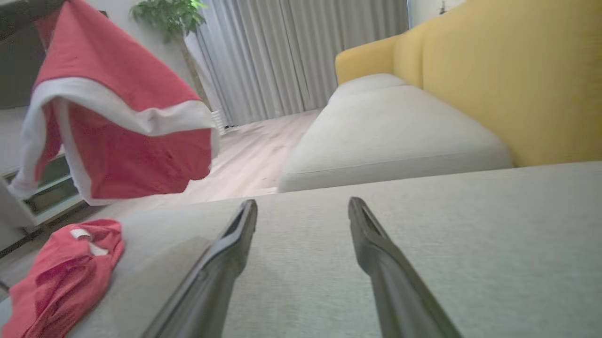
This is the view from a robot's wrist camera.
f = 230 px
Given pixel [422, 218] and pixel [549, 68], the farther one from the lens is pixel [549, 68].
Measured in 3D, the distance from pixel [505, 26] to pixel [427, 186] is 20.1 inches.
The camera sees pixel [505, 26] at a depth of 20.2 inches.
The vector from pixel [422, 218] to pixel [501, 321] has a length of 4.8 inches.
